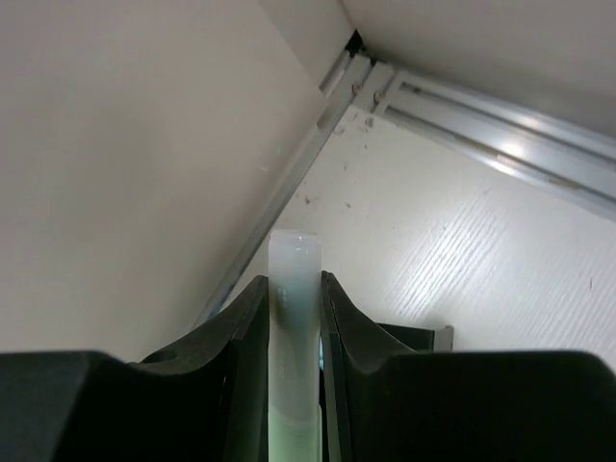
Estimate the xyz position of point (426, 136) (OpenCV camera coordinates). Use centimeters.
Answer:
(11.4, -9.5, 36.9)

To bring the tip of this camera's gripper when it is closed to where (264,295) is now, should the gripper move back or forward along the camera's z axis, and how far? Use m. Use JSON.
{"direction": "back", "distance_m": 0.025}

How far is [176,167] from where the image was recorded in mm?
314

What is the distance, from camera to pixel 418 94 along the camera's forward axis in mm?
395

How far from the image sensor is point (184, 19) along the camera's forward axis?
256 mm

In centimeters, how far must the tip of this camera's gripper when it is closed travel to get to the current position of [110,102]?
19.0

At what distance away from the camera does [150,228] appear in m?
0.325

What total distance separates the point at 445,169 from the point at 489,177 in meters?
0.039

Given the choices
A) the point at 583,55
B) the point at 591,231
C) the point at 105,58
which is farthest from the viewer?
the point at 591,231

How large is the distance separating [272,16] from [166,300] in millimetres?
283

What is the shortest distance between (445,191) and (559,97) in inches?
4.63

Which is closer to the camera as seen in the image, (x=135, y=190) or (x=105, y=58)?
(x=105, y=58)

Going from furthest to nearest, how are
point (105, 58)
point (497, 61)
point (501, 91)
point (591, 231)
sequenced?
point (501, 91) → point (497, 61) → point (591, 231) → point (105, 58)

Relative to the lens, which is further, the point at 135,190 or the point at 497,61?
the point at 497,61

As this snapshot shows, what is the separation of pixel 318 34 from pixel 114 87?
0.719ft

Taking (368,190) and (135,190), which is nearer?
(135,190)

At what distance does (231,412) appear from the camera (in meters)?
0.076

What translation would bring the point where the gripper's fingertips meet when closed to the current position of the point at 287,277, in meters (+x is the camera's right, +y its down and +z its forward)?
(-0.004, -0.001, 0.007)

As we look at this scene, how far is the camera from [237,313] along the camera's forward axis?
0.102 m

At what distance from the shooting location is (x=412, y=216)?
0.354 meters

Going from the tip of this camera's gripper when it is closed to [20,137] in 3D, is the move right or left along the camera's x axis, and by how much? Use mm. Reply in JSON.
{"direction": "left", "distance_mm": 163}

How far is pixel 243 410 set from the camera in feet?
0.292

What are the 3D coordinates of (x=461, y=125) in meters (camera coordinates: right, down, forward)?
(0.147, -0.105, 0.368)

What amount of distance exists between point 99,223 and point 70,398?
28.9 cm

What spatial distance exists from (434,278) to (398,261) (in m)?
0.035

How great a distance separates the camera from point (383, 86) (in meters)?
0.413

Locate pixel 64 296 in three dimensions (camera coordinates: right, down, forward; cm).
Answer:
(-19.1, 4.9, 29.3)
